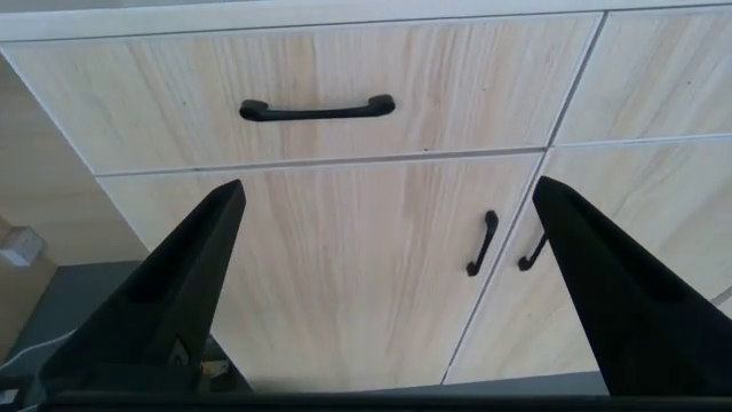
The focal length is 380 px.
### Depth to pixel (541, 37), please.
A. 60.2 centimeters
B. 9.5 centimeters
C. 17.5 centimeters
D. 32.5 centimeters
D. 32.5 centimeters

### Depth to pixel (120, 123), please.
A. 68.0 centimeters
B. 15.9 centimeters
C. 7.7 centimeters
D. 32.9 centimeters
D. 32.9 centimeters

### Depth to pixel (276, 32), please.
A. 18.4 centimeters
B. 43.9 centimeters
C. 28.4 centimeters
C. 28.4 centimeters

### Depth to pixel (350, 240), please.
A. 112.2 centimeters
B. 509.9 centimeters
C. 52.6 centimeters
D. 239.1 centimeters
C. 52.6 centimeters

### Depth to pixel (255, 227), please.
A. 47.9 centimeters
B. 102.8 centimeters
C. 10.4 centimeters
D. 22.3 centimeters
A. 47.9 centimeters

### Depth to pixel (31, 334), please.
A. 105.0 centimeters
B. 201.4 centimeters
A. 105.0 centimeters

